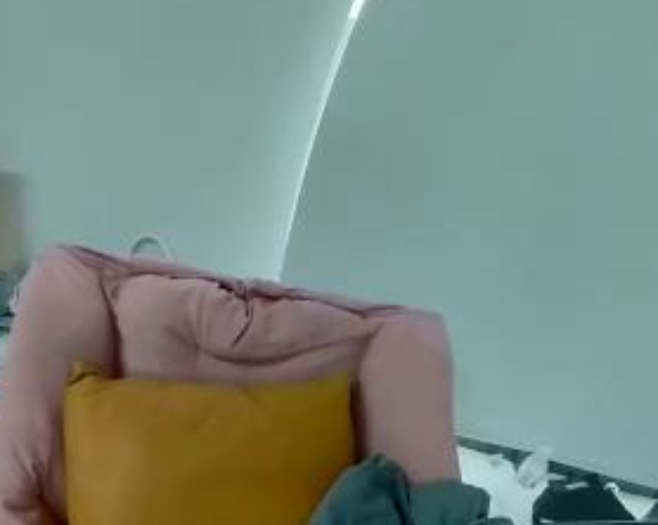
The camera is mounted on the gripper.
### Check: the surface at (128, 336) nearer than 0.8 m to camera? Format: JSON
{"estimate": true}

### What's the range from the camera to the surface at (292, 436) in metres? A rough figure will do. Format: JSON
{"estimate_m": 0.41}

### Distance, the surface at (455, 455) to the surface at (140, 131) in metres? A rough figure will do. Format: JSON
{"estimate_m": 0.96}

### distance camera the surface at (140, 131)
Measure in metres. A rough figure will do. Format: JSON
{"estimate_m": 0.86}

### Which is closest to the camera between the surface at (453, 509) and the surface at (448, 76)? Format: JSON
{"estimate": "surface at (453, 509)"}

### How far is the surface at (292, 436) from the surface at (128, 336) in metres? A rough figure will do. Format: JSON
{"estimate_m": 0.28}

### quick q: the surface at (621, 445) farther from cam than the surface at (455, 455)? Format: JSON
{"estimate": true}

